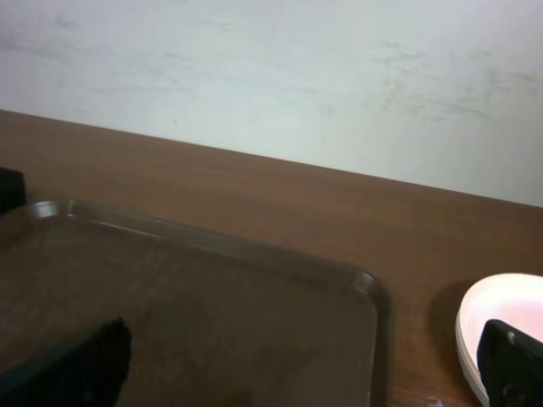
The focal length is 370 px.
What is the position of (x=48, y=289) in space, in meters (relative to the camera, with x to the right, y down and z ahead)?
(-0.194, 0.076, 0.336)

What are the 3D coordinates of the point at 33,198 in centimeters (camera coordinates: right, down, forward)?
(-29.0, -0.6, 47.2)

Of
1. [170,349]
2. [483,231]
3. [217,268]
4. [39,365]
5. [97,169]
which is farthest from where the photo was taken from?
[97,169]

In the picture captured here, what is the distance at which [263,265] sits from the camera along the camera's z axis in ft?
1.26

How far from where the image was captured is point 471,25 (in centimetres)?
48.4

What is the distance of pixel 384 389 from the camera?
10.11 inches

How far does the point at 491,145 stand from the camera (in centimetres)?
54.6

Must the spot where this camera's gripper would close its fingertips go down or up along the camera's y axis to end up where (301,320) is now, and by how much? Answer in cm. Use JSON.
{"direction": "down", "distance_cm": 6.8}

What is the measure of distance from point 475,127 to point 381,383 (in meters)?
0.44

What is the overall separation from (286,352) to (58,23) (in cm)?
66.3

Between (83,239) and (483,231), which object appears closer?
(83,239)

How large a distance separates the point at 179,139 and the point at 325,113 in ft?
0.90

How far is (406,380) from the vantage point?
27.5cm

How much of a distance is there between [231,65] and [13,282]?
1.389 ft

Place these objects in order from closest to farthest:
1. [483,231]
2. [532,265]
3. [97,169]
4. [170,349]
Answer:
[170,349], [532,265], [483,231], [97,169]

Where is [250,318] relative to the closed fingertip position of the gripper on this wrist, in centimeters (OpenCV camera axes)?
(-2.5, 6.5, 22.6)

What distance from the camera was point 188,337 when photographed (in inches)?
11.78

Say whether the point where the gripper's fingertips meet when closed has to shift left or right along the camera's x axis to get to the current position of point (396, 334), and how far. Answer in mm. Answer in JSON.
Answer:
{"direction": "right", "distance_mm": 103}

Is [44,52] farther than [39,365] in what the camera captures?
Yes

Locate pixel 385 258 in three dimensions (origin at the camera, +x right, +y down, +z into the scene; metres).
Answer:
(0.132, 0.063, 0.414)

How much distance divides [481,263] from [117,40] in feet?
2.13

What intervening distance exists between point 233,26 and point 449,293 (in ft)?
1.59

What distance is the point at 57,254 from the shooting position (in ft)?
1.24

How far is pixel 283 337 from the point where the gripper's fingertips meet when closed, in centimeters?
22.2

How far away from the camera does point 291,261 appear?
381 millimetres

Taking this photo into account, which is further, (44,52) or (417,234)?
(44,52)

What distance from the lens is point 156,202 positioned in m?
0.49
